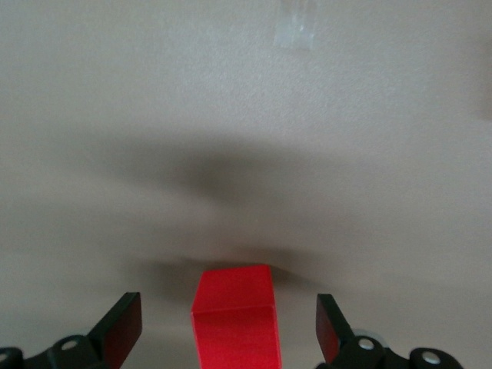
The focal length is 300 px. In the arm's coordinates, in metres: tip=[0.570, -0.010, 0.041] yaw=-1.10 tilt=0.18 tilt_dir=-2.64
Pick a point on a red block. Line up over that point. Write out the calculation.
Red block: at (233, 310)
Spot straight below the gripper: (233, 255)
Gap right in the picture: about 0.001 m
Gap up in the picture: about -0.009 m
Picture right, in the arm's axes = (cos(yaw), sin(yaw)) = (cos(-1.10), sin(-1.10)) = (0.454, -0.891)
Picture up, in the arm's axes = (-sin(yaw), cos(yaw)) = (0.891, 0.454)
Move = gap right * picture right + gap up * picture up = 0.001 * (0.454, -0.891) + (-0.009) * (0.891, 0.454) = (-0.008, -0.005) m
New position = tip + move = (0.570, -0.010) + (-0.008, -0.005) = (0.562, -0.015) m
Length of the move = sqrt((-0.008)^2 + (-0.005)^2) = 0.009 m
Lined up already (within 0.02 m)? 0.009 < 0.02, so yes
